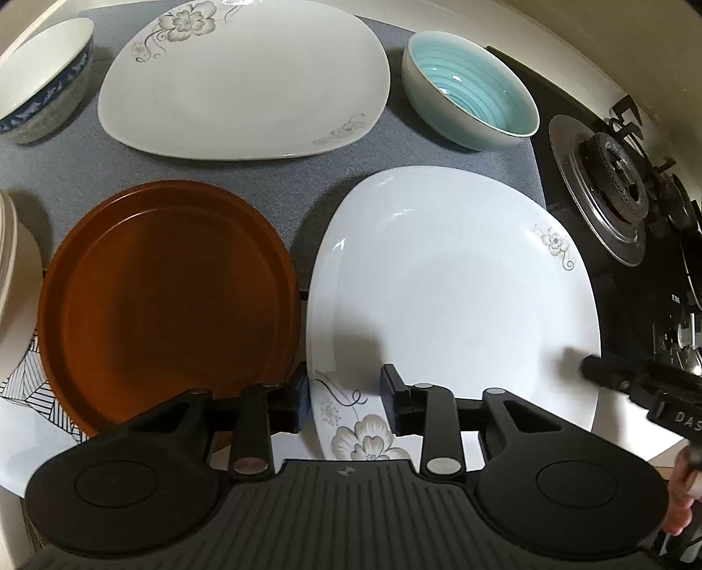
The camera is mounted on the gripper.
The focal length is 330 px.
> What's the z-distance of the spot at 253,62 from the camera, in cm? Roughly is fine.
19 centimeters
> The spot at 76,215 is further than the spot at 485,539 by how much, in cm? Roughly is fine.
11 centimeters
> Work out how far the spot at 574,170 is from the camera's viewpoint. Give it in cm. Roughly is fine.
27 centimeters
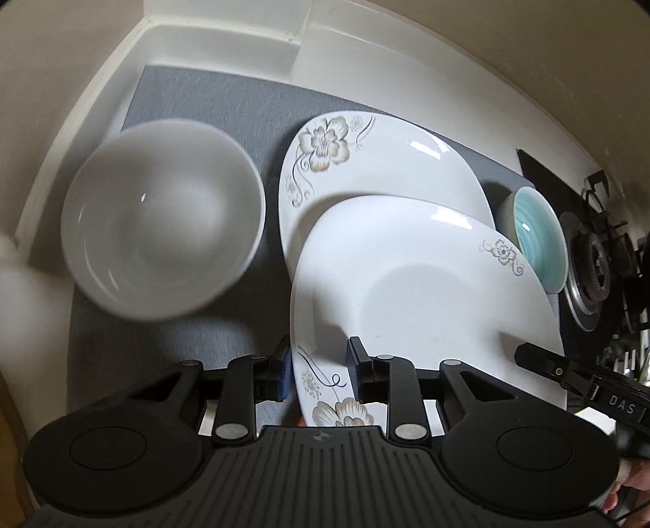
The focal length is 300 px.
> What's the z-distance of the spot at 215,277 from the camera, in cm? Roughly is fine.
16 centimeters
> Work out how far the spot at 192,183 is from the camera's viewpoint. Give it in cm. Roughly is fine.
18 centimeters
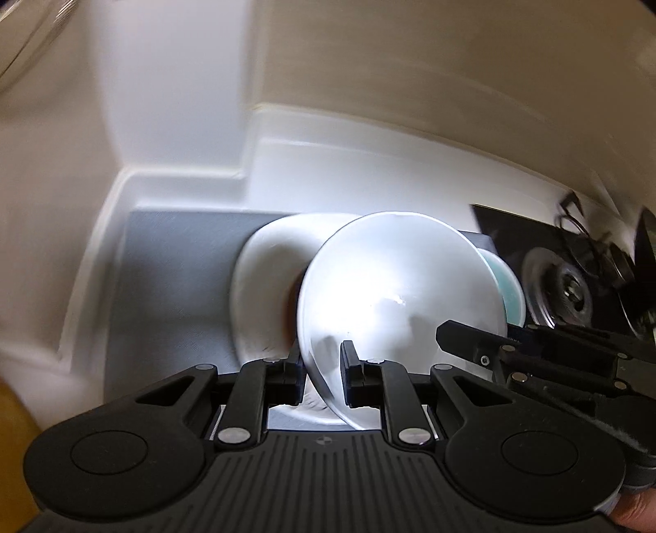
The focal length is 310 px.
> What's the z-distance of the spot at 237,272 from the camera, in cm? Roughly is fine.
27 centimeters
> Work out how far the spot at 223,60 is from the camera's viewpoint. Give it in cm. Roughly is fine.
20 centimeters
